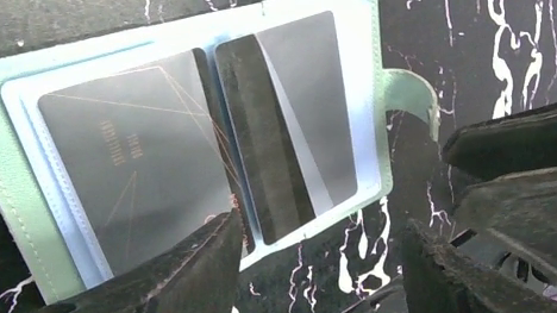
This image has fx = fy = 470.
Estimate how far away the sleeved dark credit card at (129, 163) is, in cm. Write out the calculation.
Real size ≈ 4.9 cm
Endpoints: (74, 187), (214, 128)
Size in the image = sqrt((214 - 74)^2 + (187 - 128)^2) = 152 px
Distance from the camera = focal length * real size / size in the image = 470 * 4.9 / 152 = 15.2 cm
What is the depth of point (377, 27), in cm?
21.8
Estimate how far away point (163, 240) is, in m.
0.164
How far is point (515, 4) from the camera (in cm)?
29.4
